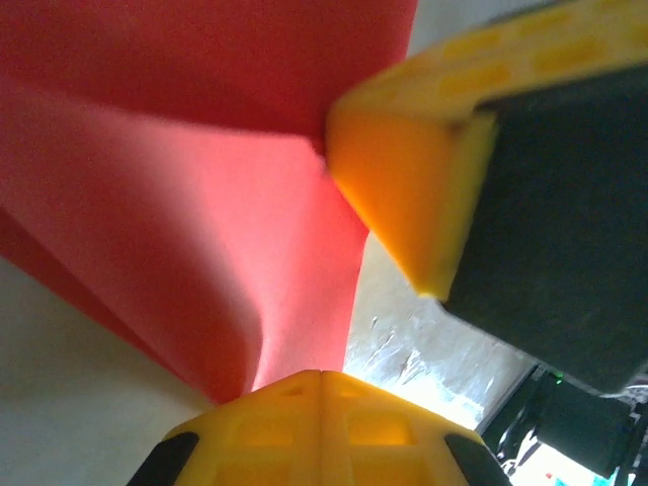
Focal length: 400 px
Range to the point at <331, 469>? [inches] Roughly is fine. 2 in
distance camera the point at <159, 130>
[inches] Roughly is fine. 2 in
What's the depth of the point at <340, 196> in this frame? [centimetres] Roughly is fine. 9 cm
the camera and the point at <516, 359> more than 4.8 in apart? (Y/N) Y
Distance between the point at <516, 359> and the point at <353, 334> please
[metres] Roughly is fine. 0.21 m
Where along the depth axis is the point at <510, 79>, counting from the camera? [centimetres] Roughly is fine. 5 cm
